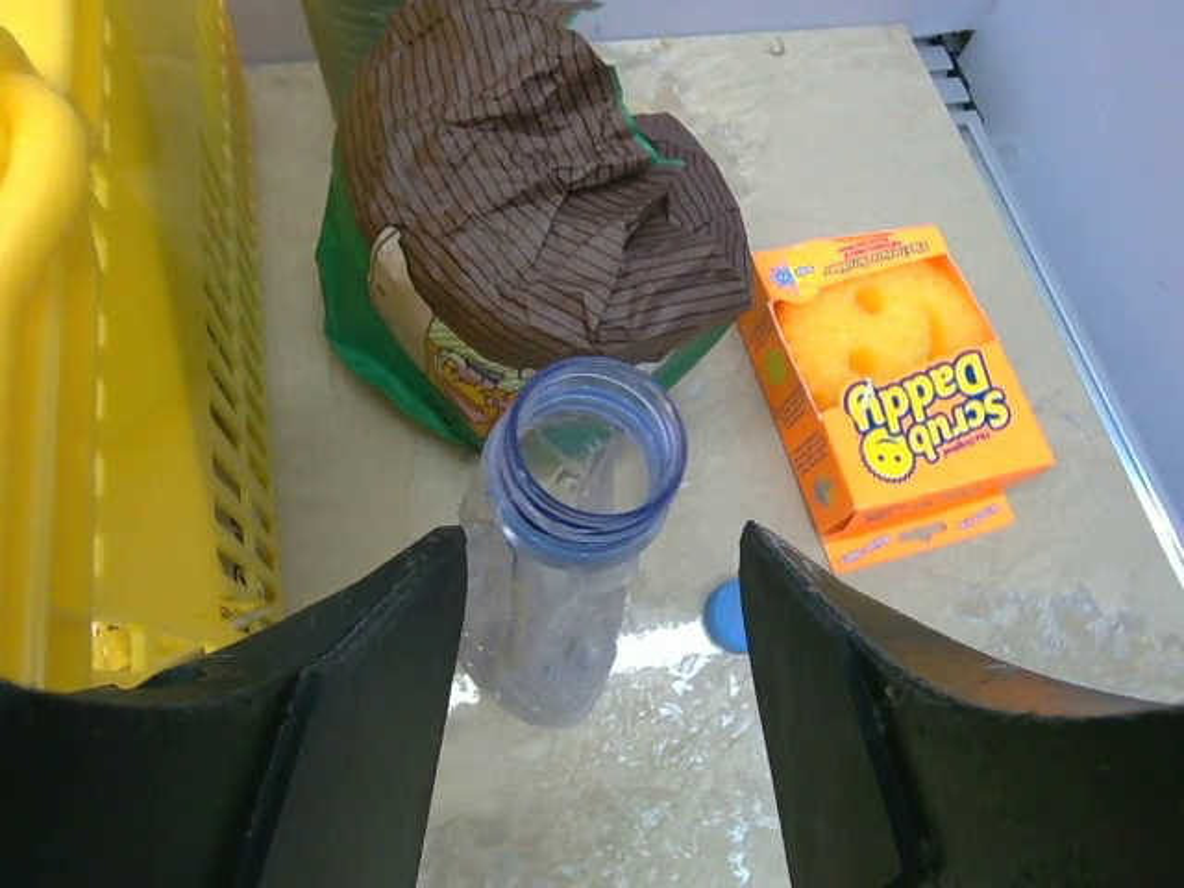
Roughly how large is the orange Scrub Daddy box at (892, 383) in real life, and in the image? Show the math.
Physical size ≈ 15.7 cm
Opposite edges: (836, 238), (953, 541)
Apparent size = √((953 - 836)² + (541 - 238)²) = 325 px
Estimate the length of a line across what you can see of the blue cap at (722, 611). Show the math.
Physical size ≈ 2.7 cm
Opposite edges: (719, 587), (728, 649)
Apparent size = √((728 - 719)² + (649 - 587)²) = 63 px
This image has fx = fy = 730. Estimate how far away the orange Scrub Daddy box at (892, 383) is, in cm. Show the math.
Distance = focal length · physical size / apparent size = 730 · 15.7 / 325 = 35.3 cm
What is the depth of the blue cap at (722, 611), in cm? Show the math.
Distance = focal length · physical size / apparent size = 730 · 2.7 / 63 = 31.3 cm
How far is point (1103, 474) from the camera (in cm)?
37.7
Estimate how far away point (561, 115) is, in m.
0.240
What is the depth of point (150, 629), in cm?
14.1
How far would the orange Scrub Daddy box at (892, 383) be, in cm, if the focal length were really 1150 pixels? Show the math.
Distance = focal length · physical size / apparent size = 1150 · 15.7 / 325 = 55.6 cm
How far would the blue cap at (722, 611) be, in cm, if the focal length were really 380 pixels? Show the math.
Distance = focal length · physical size / apparent size = 380 · 2.7 / 63 = 16.3 cm
